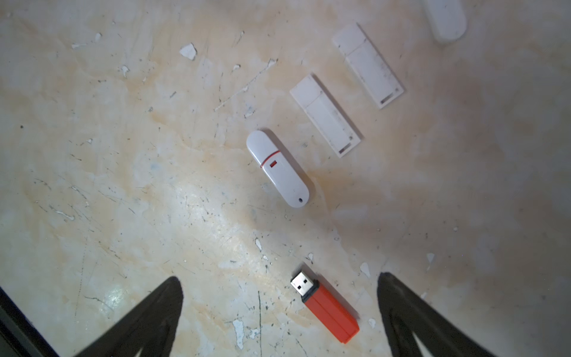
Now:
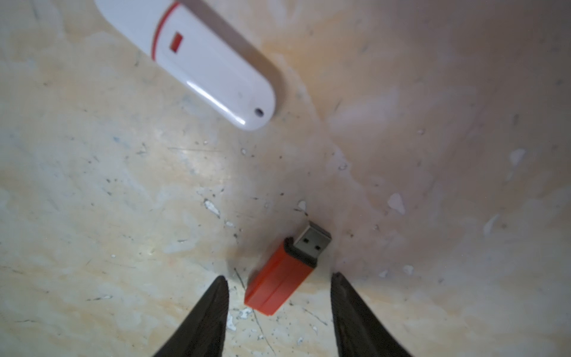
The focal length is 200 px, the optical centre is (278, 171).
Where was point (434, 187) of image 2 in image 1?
[387, 264]
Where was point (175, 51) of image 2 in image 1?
[271, 166]
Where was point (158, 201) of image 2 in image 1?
[229, 232]
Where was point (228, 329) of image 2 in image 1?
[236, 346]
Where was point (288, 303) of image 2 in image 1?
[287, 331]
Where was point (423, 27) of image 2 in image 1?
[379, 182]
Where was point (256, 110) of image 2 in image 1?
[299, 198]
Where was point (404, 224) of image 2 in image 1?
[369, 285]
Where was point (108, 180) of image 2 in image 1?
[207, 213]
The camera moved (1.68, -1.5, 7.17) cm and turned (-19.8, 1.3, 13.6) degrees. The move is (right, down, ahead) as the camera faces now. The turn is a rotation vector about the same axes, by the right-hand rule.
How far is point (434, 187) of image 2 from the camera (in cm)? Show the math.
Match in image 1: (387, 264)
Lens distortion: small, but non-square pixels can throw off triangulation
Estimated depth ≈ 8.0 cm
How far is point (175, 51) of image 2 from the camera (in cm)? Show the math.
Match in image 1: (271, 166)
Lens distortion: small, but non-square pixels can throw off triangulation
Estimated depth ≈ 6.1 cm
